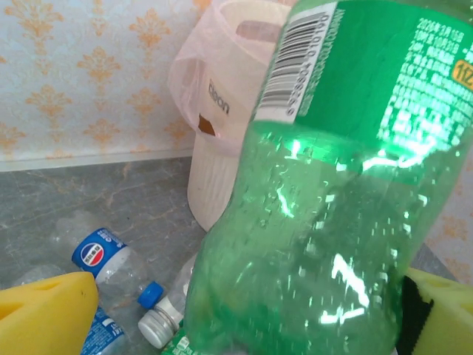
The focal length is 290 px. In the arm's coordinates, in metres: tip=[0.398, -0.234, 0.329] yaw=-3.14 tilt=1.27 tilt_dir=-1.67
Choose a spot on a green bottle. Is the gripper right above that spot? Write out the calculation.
Green bottle: at (357, 143)
Going straight down, the gripper lands at: (236, 285)
Gap right in the image ≈ 0.016 m
Gap up in the image ≈ 0.017 m
Image right, in the arm's axes = (cos(yaw), sin(yaw)) = (cos(-3.14), sin(-3.14)) = (-1.000, -0.002)
Image up, in the arm's axes = (-sin(yaw), cos(yaw)) = (0.002, -1.000)
Move = gap right × image right + gap up × image up = 0.016 × (-1.000, -0.002) + 0.017 × (0.002, -1.000) = (-0.016, -0.017) m
Goal = tip + move = (0.398, -0.234) + (-0.016, -0.017) = (0.382, -0.251) m
Distance to move = √((-0.016)² + (-0.017)²) = 0.023 m
Lined up (within 0.02 m)? 0.023 ≥ 0.02, so no
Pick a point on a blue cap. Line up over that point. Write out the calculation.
Blue cap: at (150, 296)
Going straight down, the gripper lands at: (236, 285)
Gap right in the image ≈ -0.021 m
Gap up in the image ≈ 0.108 m (as if seen from straight overhead; perspective puts the point's pixel below the landing spot)
Image right, in the arm's axes = (cos(yaw), sin(yaw)) = (cos(-3.14), sin(-3.14)) = (-1.000, -0.002)
Image up, in the arm's axes = (-sin(yaw), cos(yaw)) = (0.002, -1.000)
Move = gap right × image right + gap up × image up = -0.021 × (-1.000, -0.002) + 0.108 × (0.002, -1.000) = (0.021, -0.108) m
Goal = tip + move = (0.398, -0.234) + (0.021, -0.108) = (0.419, -0.342) m
Distance to move = √(0.021² + (-0.108)²) = 0.110 m
Lined up before moving (within 0.02 m)? 0.110 ≥ 0.02, so no
